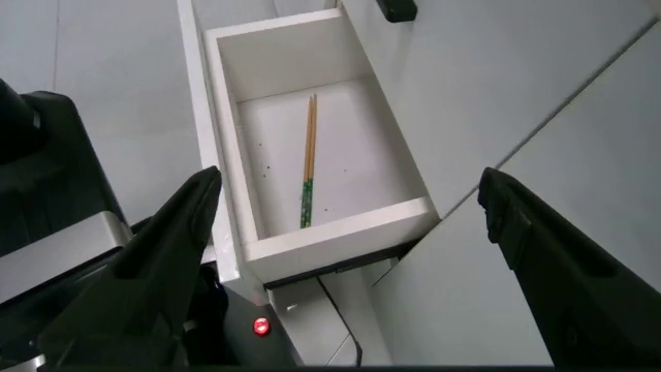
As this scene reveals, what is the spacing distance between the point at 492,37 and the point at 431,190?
0.15 meters

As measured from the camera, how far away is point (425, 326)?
0.42 metres

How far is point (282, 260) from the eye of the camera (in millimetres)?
373

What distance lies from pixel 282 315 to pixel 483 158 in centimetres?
43.4

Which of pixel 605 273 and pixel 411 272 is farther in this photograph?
pixel 411 272

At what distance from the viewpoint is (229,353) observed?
54.0cm

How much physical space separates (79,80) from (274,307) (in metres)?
0.98

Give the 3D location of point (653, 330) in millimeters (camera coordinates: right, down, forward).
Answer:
(61, 27, 63)

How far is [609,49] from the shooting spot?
0.445 feet

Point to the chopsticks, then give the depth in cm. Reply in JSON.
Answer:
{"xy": [308, 155], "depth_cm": 54.1}

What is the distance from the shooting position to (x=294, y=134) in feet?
1.83

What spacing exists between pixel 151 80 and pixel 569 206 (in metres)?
1.13

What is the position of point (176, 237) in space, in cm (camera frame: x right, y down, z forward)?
(-4.1, 1.4, 9.0)

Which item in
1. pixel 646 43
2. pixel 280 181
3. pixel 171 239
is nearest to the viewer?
pixel 171 239

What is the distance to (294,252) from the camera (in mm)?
357

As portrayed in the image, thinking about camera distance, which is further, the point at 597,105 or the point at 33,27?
the point at 33,27

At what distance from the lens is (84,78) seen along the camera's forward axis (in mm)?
1032

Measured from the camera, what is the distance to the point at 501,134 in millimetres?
212

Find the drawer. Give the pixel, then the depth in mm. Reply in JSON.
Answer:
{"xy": [331, 223], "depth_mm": 355}
